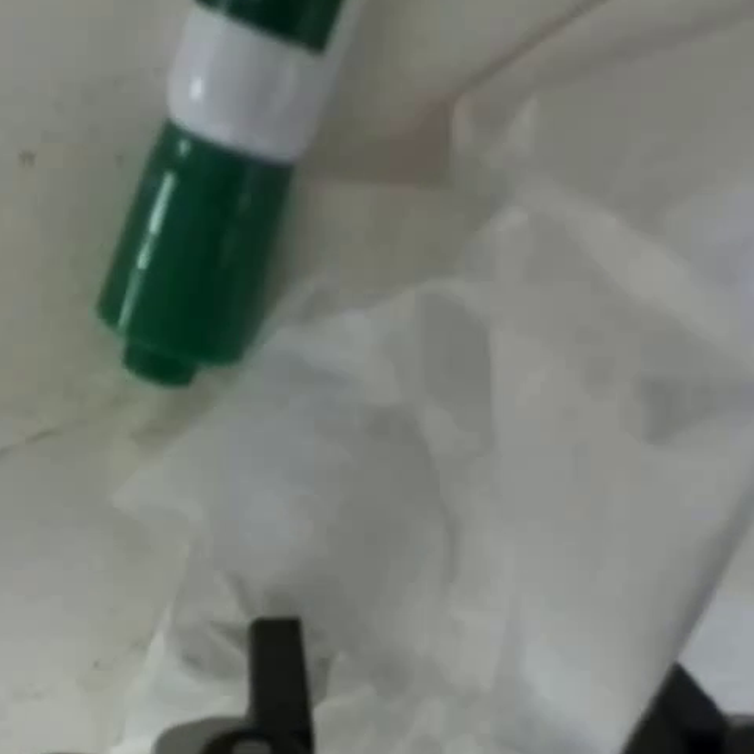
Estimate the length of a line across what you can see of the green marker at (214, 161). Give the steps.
Actual size ≈ 1.6 cm
Endpoints: (155, 143), (293, 185)
Size in pixels = √((293 − 155)² + (185 − 143)²) = 144 px
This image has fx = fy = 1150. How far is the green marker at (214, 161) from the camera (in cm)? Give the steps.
Depth = focal length × actual size / size in pixels = 1150 × 1.6 / 144 = 12.8 cm
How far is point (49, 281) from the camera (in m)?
0.140
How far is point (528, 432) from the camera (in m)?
0.153
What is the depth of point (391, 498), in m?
0.159
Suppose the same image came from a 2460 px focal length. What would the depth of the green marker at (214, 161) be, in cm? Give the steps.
Depth = focal length × actual size / size in pixels = 2460 × 1.6 / 144 = 27.3 cm
